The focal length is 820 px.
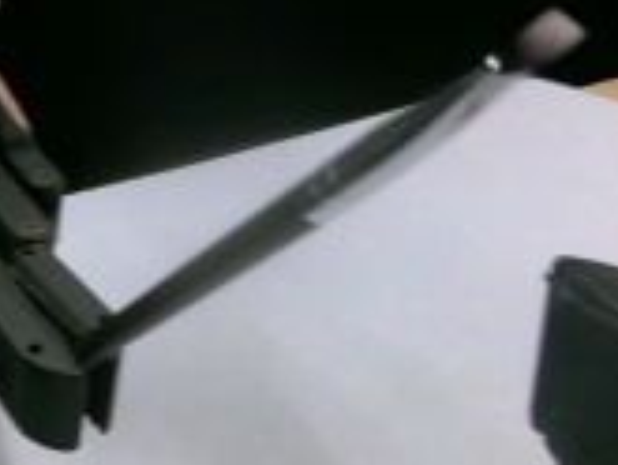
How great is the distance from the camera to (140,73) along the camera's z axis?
0.835 metres

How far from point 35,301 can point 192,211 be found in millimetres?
296

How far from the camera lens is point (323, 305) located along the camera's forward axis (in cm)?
36.9

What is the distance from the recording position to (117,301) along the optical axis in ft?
1.247

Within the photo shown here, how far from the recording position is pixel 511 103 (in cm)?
57.1

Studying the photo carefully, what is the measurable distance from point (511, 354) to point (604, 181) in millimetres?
165

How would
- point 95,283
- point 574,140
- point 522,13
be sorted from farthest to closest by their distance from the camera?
1. point 522,13
2. point 574,140
3. point 95,283

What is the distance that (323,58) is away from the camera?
0.926 meters

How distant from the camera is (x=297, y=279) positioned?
39.0cm

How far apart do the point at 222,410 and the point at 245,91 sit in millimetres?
629

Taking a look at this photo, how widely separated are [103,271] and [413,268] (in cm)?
15.4

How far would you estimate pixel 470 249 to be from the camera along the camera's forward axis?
1.328 ft

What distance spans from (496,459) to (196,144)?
66.2cm

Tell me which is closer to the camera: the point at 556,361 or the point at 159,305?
the point at 556,361

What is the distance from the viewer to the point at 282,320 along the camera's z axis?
0.361 m

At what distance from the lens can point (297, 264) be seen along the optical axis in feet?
1.328

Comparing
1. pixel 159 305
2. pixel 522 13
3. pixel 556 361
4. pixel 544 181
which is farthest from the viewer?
pixel 522 13

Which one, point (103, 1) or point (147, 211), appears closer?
point (147, 211)

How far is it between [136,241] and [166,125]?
45.5 cm

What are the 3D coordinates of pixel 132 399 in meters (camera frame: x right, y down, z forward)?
(-0.071, 0.066, 0.317)

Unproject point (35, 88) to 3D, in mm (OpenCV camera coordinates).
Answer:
(-276, -146, 792)

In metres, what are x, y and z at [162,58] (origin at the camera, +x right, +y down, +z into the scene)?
(-0.154, -0.182, 0.841)
